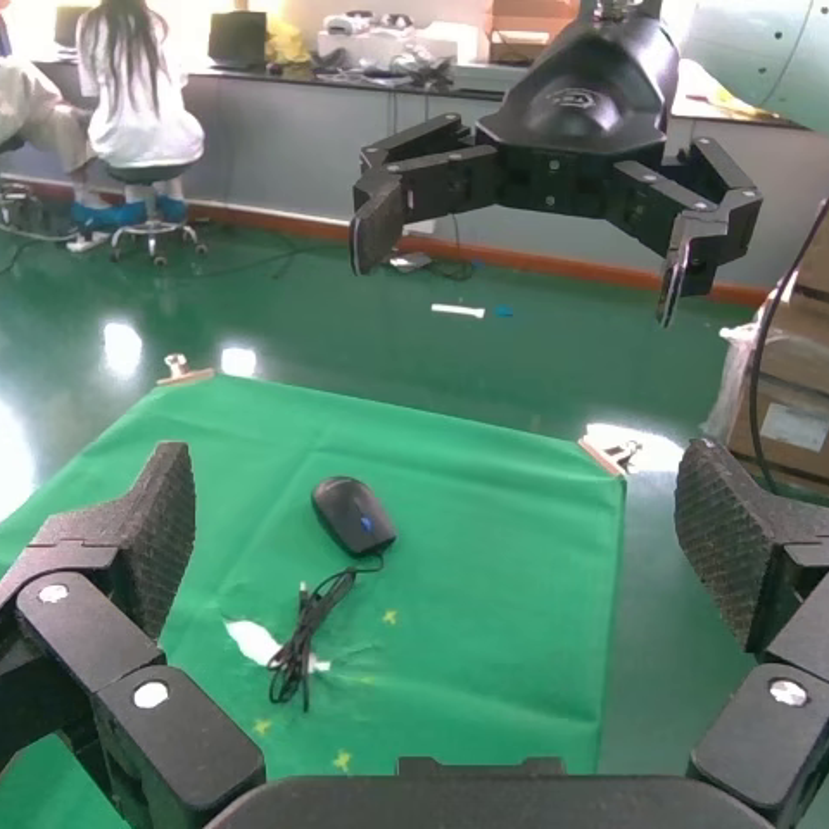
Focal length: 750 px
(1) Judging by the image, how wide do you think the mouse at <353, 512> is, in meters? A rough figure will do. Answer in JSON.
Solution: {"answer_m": 0.06}
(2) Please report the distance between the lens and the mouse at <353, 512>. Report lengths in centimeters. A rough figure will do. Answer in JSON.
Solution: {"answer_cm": 75}
